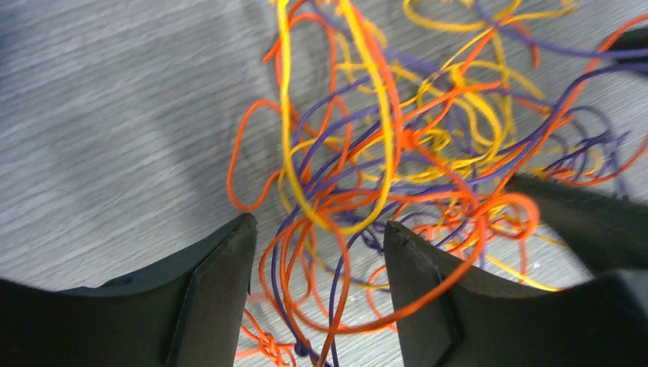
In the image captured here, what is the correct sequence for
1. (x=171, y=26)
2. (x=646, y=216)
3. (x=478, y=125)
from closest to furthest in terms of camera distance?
(x=646, y=216)
(x=171, y=26)
(x=478, y=125)

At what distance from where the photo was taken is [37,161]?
4.88 inches

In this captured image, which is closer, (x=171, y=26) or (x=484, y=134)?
(x=171, y=26)

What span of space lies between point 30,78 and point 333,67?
0.374 ft

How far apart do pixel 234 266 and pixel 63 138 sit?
8.3 centimetres

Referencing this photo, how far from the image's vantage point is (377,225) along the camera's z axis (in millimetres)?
170

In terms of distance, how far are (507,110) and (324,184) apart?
4.37 inches

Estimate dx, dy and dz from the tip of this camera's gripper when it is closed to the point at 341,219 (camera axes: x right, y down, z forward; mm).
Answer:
(12, -1, 13)

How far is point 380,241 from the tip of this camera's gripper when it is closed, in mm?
43

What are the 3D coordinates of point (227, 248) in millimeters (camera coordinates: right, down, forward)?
(-31, 21, 107)

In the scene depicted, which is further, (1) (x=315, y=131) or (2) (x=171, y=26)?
(1) (x=315, y=131)

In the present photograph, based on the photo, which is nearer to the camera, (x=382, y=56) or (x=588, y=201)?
(x=588, y=201)

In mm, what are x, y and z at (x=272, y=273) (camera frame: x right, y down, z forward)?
(-25, 42, 157)

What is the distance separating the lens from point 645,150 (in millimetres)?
215

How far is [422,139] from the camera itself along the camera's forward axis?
16.3 cm

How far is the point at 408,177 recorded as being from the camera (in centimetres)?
16.2

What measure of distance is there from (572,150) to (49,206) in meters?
0.270

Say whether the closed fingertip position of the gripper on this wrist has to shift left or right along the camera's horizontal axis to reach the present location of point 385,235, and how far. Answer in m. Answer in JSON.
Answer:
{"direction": "right", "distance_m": 0.029}

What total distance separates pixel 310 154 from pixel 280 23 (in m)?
0.055

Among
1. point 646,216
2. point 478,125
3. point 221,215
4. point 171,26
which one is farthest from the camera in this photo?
point 478,125

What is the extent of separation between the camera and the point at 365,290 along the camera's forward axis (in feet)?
0.593

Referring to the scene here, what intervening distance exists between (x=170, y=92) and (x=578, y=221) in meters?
0.162

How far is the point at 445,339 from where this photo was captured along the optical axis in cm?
7.3

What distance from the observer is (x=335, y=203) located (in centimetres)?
15.3

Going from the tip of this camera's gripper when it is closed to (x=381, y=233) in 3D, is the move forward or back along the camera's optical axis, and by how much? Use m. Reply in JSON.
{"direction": "forward", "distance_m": 0.024}

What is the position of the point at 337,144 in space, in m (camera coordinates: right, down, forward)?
(0.006, -0.018, 0.154)

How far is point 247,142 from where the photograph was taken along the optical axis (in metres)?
0.144
